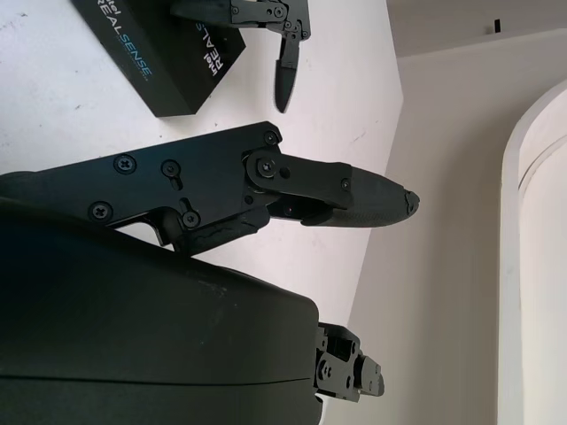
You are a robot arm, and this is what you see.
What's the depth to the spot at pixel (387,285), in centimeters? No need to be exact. about 95 centimeters
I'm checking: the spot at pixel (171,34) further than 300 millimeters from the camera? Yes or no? no
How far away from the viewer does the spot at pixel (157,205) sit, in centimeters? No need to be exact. about 8 centimeters
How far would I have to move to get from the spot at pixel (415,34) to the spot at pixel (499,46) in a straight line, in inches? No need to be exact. about 18 inches
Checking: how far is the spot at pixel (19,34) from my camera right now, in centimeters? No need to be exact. about 19 centimeters
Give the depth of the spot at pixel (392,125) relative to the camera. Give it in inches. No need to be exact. about 37 inches
